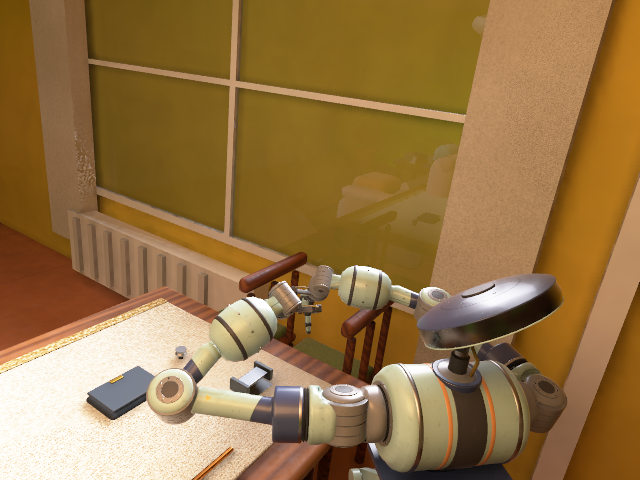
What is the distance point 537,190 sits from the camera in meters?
1.629

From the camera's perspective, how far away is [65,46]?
2913 millimetres

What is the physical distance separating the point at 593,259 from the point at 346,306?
1.144m

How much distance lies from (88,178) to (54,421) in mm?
2407

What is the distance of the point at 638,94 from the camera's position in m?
1.538

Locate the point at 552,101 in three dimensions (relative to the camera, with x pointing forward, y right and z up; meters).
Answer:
(1.538, 0.770, 0.459)

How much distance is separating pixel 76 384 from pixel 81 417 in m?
0.149

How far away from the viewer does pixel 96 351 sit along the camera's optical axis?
5.015ft

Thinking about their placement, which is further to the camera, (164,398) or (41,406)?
(41,406)

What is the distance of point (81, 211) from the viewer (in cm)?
328.6

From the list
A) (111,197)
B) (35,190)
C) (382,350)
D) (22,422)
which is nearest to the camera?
(22,422)

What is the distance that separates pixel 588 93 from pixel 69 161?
3.099 meters

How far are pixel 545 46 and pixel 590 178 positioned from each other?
499mm

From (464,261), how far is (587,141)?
1.987ft

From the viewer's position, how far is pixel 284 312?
1.074m

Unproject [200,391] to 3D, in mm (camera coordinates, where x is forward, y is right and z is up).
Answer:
(935, -241, -305)

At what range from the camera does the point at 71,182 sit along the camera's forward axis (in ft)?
10.675

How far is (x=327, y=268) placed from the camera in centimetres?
132.6

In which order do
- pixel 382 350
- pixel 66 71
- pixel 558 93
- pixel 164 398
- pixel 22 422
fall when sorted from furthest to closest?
pixel 66 71 > pixel 382 350 > pixel 558 93 > pixel 22 422 > pixel 164 398

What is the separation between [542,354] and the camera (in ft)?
6.287

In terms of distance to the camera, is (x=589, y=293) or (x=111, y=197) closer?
(x=589, y=293)

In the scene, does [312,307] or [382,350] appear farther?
[382,350]

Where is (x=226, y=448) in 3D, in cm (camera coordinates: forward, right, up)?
(121.1, -24.4, -54.3)
